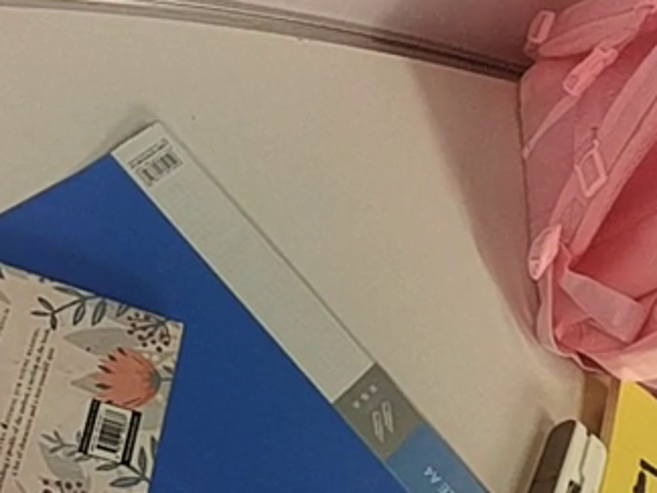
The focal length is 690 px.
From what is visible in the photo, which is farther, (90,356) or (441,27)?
(441,27)

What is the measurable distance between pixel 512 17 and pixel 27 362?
0.546 meters

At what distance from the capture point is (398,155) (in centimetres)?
51.0

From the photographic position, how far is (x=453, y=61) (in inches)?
24.78

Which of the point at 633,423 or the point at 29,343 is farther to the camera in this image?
the point at 633,423

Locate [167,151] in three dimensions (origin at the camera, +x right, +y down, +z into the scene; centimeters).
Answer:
(-9.3, -5.7, 39.4)

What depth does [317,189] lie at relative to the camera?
452 mm

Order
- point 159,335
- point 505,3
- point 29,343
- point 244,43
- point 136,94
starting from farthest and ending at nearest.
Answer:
point 505,3
point 244,43
point 136,94
point 159,335
point 29,343

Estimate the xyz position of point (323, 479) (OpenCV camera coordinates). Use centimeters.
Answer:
(-0.2, 11.7, 33.5)

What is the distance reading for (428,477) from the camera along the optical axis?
36.1 cm

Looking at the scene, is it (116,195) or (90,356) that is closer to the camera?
(90,356)

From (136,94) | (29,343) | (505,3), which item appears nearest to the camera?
(29,343)

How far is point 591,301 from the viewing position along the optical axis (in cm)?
44.5

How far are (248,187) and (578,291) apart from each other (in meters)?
0.230

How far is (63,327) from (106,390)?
1.40 inches

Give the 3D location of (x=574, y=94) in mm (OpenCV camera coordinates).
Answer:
(205, -129, 543)

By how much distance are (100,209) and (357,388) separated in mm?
171

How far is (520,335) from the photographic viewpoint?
18.92 inches

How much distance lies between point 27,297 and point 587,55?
0.468 metres

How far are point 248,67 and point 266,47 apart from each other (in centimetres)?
3.1

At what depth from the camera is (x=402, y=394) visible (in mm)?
382

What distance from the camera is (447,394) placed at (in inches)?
16.53

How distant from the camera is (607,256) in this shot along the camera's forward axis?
0.464 meters
